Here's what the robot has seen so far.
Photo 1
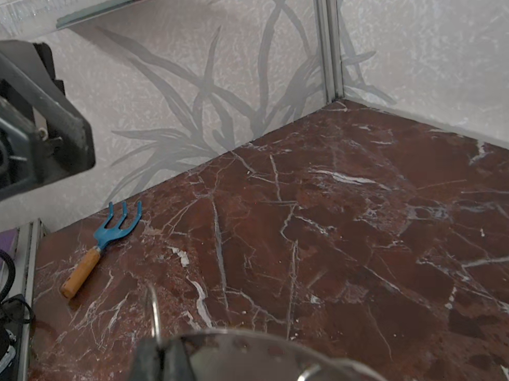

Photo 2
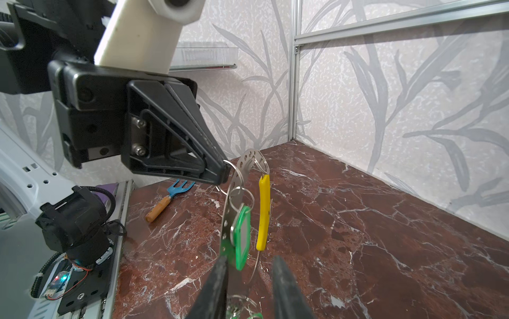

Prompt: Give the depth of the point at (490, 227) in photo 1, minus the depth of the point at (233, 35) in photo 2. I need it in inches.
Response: -6.1

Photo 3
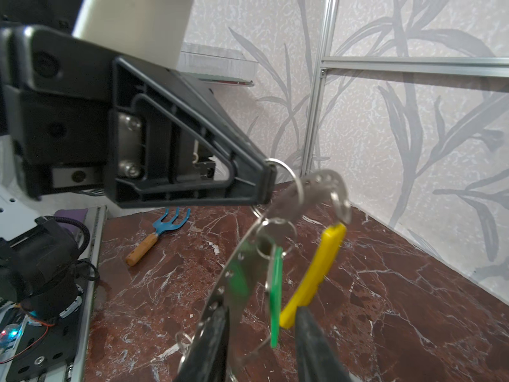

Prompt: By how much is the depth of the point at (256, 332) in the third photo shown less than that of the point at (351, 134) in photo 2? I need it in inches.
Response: 11.6

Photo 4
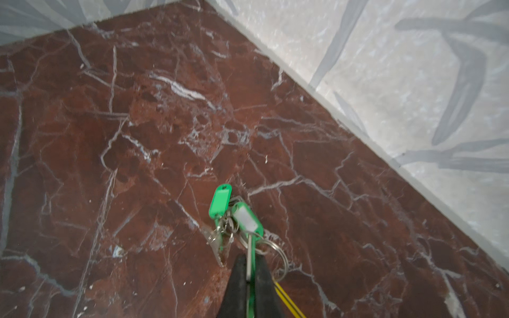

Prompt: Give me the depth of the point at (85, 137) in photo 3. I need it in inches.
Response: 3.9

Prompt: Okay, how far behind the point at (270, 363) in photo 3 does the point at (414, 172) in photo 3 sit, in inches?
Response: 9.7

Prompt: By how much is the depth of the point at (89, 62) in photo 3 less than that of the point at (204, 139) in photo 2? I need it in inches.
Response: 1.2

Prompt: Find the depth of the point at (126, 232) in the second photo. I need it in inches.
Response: 17.7

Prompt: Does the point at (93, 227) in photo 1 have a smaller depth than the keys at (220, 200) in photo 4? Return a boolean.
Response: false

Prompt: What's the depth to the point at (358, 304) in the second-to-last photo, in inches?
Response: 15.7

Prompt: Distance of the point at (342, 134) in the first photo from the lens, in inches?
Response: 28.2

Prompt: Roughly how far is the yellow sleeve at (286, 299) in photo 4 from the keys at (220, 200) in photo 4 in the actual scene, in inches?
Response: 4.8

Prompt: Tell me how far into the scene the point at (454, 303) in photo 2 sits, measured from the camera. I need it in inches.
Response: 10.9

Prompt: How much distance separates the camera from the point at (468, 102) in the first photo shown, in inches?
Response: 26.2

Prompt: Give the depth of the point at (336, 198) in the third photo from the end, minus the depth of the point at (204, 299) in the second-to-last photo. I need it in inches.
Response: 3.8

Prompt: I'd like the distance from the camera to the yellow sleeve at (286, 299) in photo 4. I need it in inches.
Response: 7.6

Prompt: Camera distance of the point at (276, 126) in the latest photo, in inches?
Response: 11.5

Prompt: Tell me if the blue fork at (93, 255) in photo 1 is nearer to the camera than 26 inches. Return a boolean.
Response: true

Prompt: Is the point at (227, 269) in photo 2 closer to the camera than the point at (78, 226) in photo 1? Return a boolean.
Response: true

